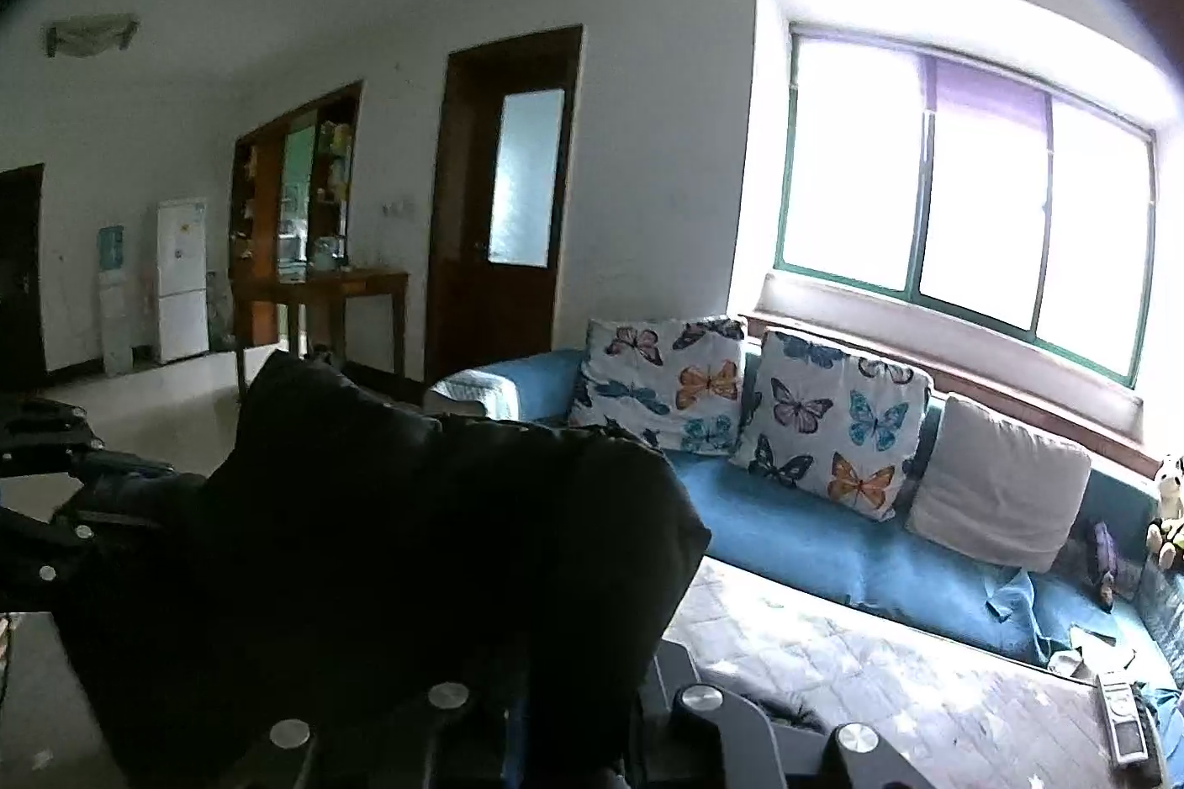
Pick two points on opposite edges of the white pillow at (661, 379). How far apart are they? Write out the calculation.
Real size ≈ 49.7 cm
Edges: (580, 371), (742, 388)
Size in pixels = √((742 − 580)² + (388 − 371)²) = 163 px
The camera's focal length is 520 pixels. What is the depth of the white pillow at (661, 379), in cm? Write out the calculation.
Distance from the camera = focal length × real size ÷ size in pixels = 520 × 49.7 ÷ 163 = 158.6 cm
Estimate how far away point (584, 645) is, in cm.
8.5
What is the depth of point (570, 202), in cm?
167.0
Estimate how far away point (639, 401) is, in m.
1.537
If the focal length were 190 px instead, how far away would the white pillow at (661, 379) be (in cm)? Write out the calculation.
Distance from the camera = focal length × real size ÷ size in pixels = 190 × 49.7 ÷ 163 = 57.9 cm
